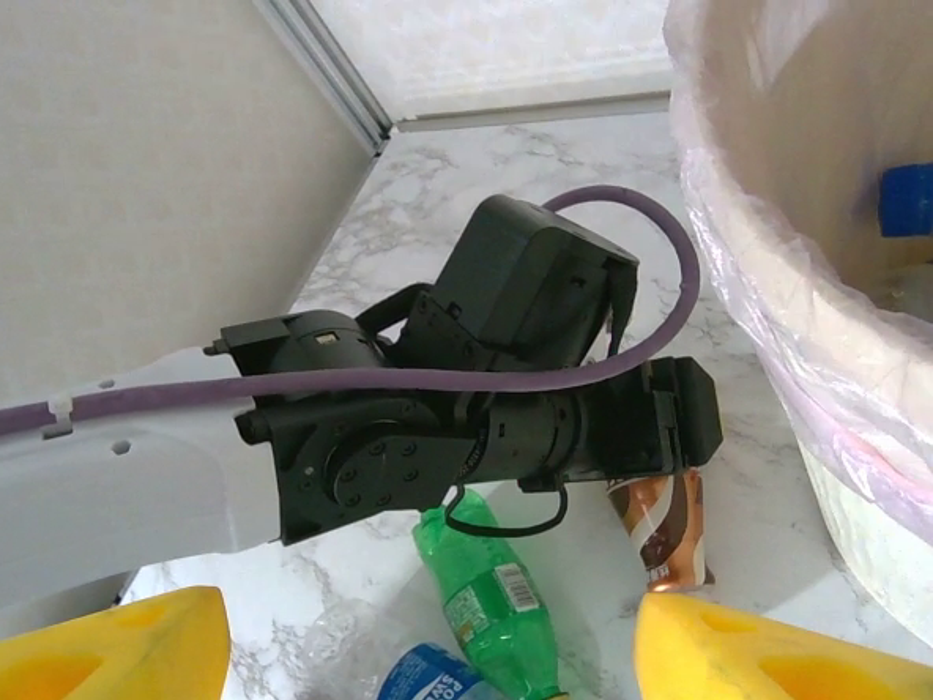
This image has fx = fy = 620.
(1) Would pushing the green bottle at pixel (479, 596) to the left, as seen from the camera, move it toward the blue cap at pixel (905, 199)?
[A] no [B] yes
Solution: A
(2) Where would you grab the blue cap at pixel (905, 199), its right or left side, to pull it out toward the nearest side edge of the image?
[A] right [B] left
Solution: A
